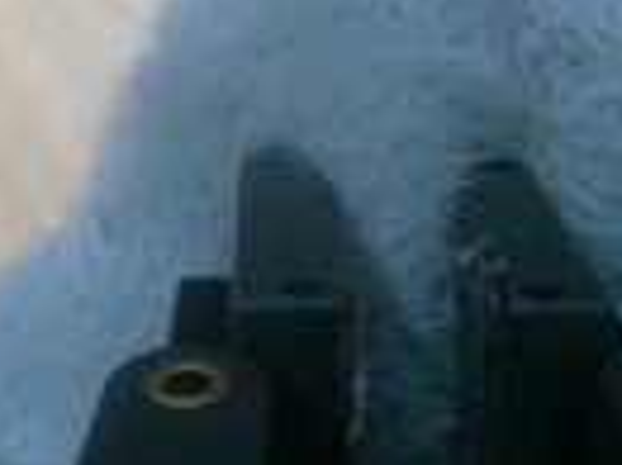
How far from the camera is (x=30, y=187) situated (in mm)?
186

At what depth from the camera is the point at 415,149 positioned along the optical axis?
90 millimetres

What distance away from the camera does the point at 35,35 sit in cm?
20.1

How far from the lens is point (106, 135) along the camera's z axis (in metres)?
0.192

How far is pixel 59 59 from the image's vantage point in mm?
199
